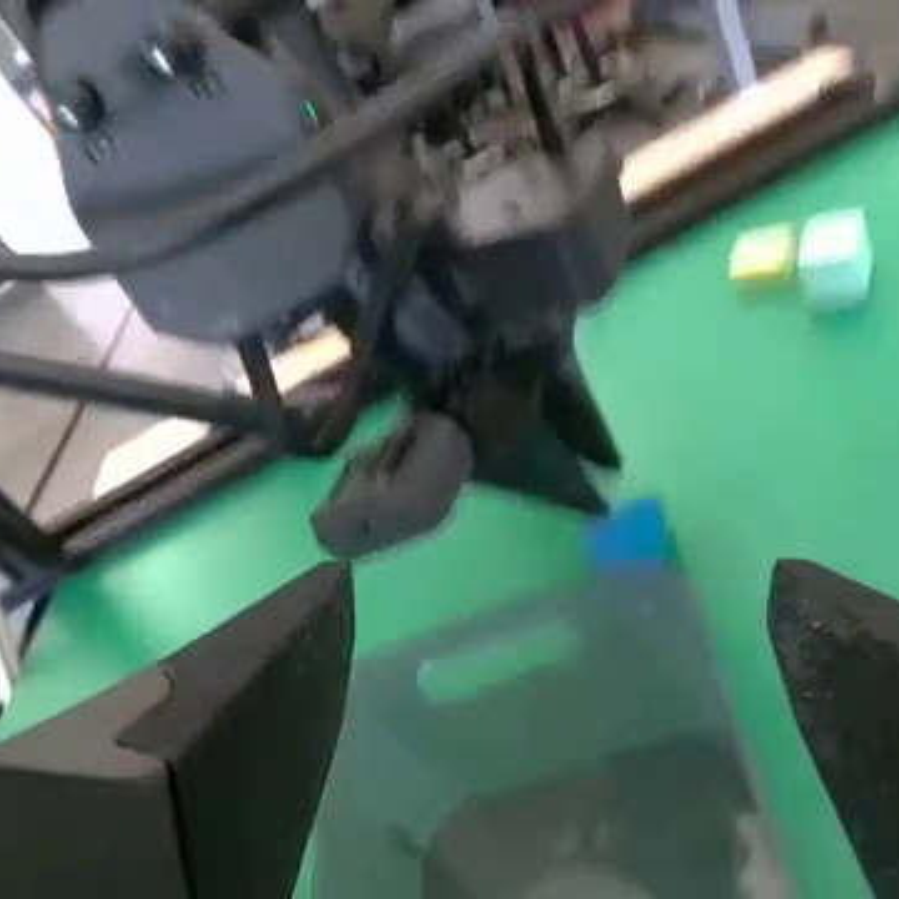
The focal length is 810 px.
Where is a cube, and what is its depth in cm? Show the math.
Pixel: (835, 245)
Edge pixels: (797, 259), (872, 259)
Size in the image = 872 − 797 = 75 px
Actual size ≈ 3.6 cm
Distance = focal length × actual size / size in the image = 810 × 3.6 / 75 = 38.9 cm
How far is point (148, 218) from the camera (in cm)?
18.6
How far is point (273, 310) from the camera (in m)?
0.20
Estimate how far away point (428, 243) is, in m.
0.26
